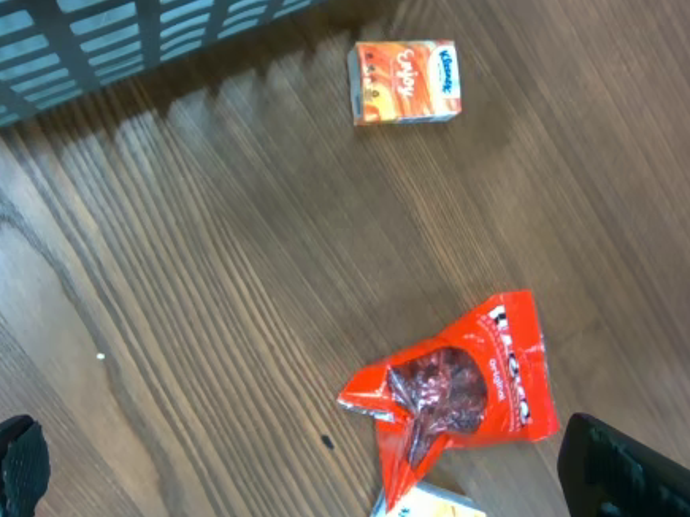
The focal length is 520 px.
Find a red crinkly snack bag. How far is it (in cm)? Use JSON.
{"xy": [462, 389], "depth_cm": 34.5}
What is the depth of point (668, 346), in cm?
43.2
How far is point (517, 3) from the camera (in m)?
0.400
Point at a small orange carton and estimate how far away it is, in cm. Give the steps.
Location: (403, 83)
Opposite edges: (351, 83), (459, 80)
Apparent span = √((459 - 351)² + (83 - 80)²) = 108 px
Physical span ≈ 7.7 cm
Distance = focal length × physical span / apparent span = 520 × 7.7 / 108 = 37.1 cm
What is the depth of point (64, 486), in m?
0.332
